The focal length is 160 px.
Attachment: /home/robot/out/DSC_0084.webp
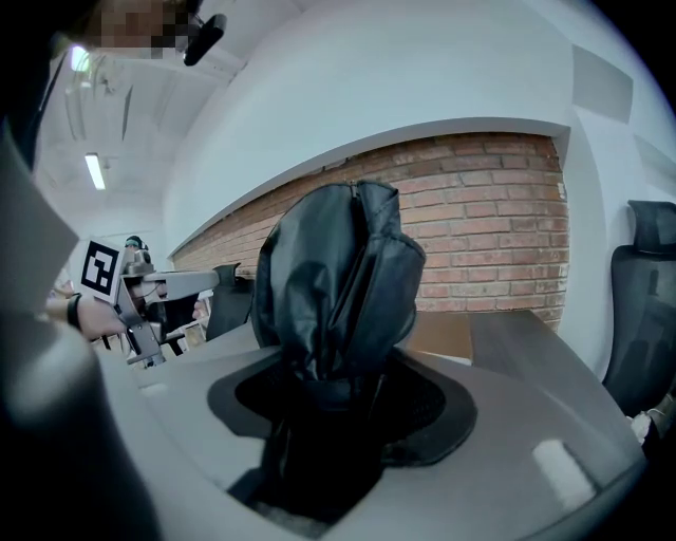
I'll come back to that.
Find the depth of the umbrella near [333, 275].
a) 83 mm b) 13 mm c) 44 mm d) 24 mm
a

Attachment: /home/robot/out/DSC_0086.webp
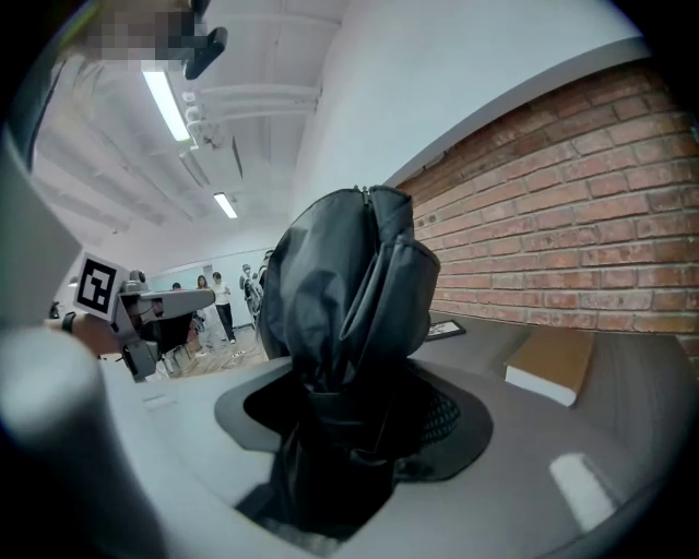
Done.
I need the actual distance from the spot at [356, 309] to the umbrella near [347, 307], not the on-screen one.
5 mm

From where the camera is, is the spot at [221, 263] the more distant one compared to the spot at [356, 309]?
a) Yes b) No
a

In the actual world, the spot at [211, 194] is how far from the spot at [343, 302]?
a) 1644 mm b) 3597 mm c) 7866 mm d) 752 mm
b

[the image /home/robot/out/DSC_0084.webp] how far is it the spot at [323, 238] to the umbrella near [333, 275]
20 mm

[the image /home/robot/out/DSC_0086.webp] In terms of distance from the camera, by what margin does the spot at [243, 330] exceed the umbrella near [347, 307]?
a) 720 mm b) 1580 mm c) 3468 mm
c

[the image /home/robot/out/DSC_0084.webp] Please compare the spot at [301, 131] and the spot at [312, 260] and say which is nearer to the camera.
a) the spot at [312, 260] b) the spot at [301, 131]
a

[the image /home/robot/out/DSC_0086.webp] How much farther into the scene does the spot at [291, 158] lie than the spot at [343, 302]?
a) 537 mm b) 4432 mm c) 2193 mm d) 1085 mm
c

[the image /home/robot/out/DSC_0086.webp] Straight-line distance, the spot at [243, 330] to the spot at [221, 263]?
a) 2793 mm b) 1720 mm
b

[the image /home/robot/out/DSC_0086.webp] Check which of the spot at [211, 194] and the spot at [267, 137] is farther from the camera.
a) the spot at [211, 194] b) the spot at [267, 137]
a

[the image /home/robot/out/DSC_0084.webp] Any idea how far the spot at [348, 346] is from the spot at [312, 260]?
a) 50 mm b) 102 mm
a

